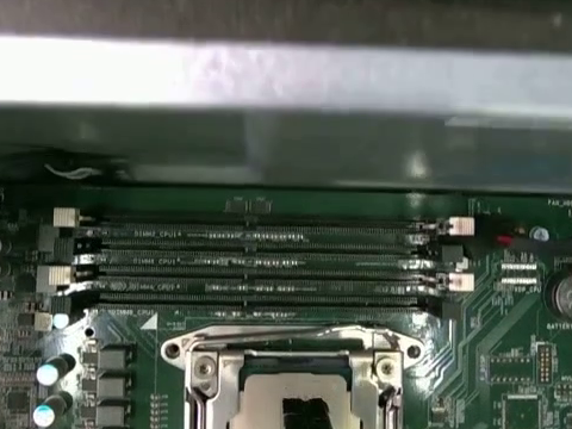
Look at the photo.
**Question:** Camera distance of point column 361, row 205?
**Answer:** About 18.6 cm from the camera.

**Question:** Could you estimate how much farther point column 521, row 193 is from the camera than point column 290, row 167?
**Answer:** Around 4.3 cm, I think.

**Question:** Could you tell me how far apart point column 199, row 384 and point column 423, row 364 really are?
**Answer:** Approximately 8.8 cm.

**Question:** i need the depth for point column 199, row 384
**Answer:** About 17.5 cm from the camera.

**Question:** I'm wondering how far point column 180, row 290 is from point column 95, row 176.
**Answer:** About 5.3 cm, straight-line.

**Question:** Point column 180, row 290: less than 30 cm from camera?
**Answer:** yes

